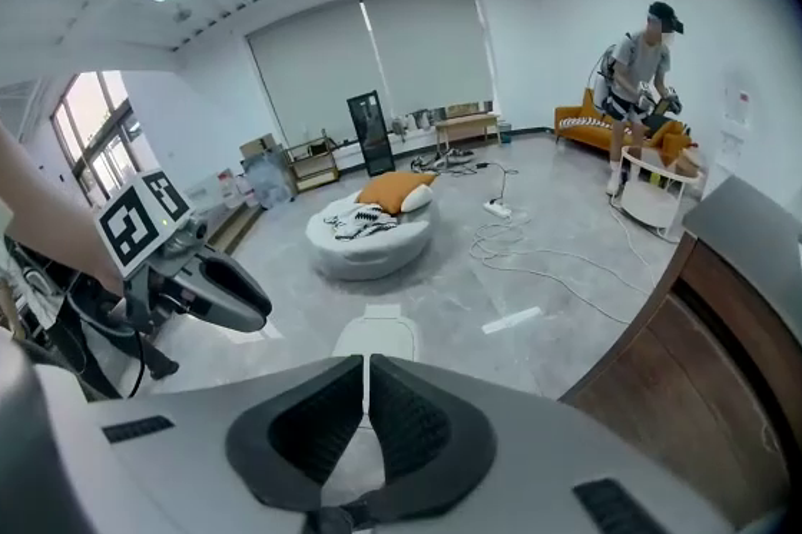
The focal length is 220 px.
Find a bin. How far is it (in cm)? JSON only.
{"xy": [373, 331], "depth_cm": 53.6}
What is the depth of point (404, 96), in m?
2.91
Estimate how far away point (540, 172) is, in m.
1.81
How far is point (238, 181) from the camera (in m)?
2.97
